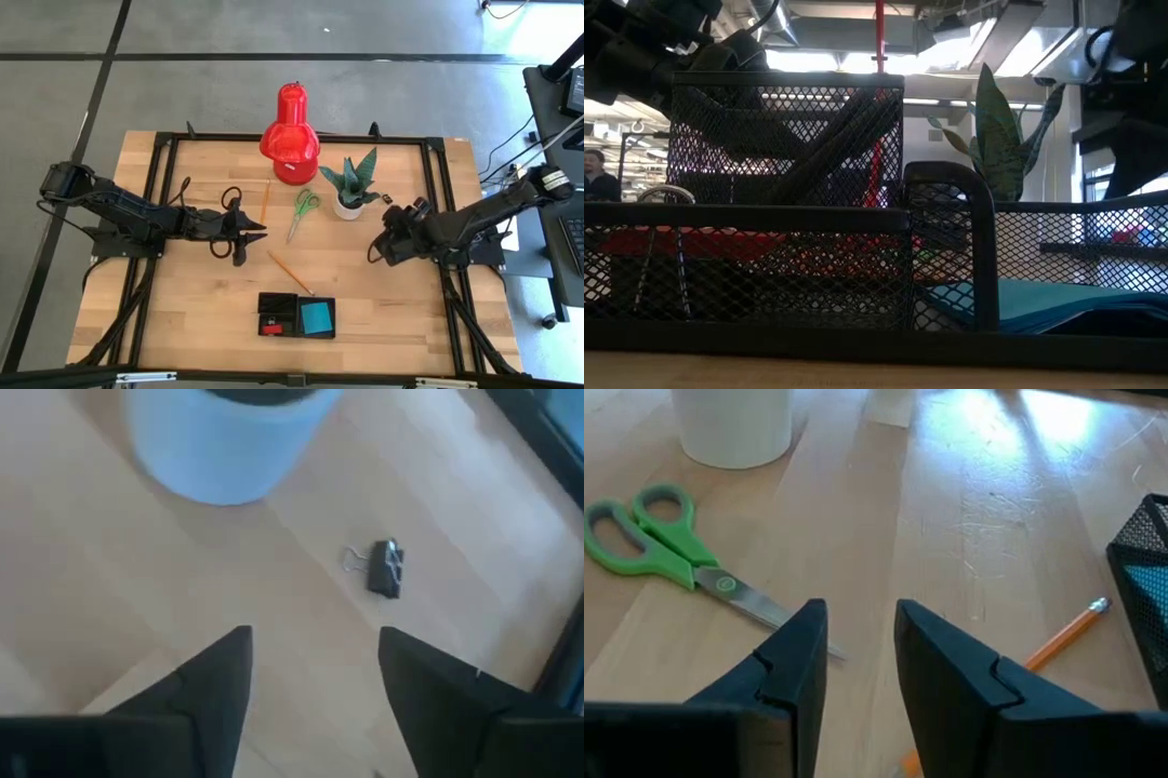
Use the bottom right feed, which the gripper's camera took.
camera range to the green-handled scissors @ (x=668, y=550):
26.4 centimeters
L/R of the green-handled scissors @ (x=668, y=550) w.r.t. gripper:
left
